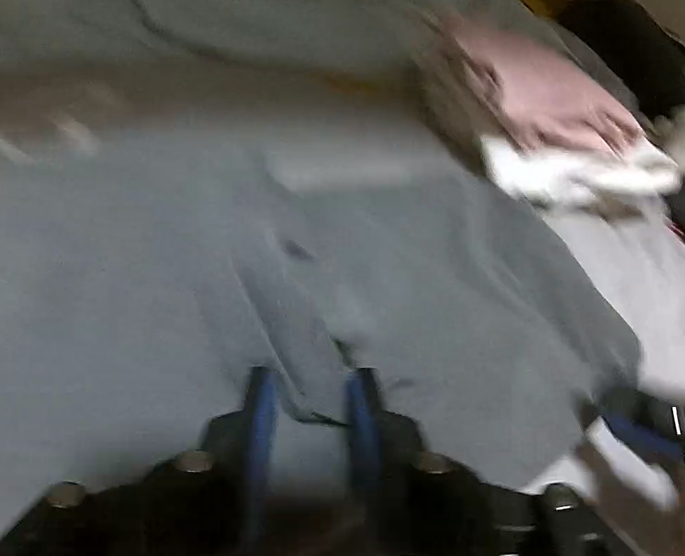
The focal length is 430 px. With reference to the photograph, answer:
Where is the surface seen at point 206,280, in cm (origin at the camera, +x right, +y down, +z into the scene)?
(-5.9, 0.1, 18.2)

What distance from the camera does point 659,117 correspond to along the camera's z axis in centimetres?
54.4

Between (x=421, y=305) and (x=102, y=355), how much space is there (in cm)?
14.5

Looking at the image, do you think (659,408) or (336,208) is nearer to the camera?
(659,408)

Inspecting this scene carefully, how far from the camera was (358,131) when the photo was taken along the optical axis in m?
0.351

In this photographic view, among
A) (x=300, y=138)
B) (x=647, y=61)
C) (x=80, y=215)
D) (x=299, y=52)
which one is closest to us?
(x=80, y=215)

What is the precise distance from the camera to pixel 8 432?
0.105 metres

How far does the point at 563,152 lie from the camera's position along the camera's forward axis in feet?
0.990

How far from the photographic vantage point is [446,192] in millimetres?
275

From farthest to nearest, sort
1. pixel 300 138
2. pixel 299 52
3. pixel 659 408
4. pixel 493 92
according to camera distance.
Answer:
pixel 299 52 → pixel 300 138 → pixel 493 92 → pixel 659 408

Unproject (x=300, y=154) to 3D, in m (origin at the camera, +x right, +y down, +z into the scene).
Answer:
(-0.029, -0.088, 0.297)

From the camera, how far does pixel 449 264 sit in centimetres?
23.5

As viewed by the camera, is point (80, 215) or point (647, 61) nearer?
point (80, 215)

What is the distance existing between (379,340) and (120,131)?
238 millimetres

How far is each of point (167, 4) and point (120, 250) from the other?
351 mm

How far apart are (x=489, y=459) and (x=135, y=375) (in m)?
0.142

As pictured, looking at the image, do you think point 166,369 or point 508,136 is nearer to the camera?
point 166,369

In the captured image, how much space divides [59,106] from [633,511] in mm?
472

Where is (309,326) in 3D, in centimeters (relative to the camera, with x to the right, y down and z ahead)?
(-1.4, 2.0, 17.9)

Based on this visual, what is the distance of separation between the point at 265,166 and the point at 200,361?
0.156m

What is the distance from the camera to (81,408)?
0.122m

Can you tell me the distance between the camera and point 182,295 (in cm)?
17.2

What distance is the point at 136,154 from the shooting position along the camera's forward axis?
0.830ft
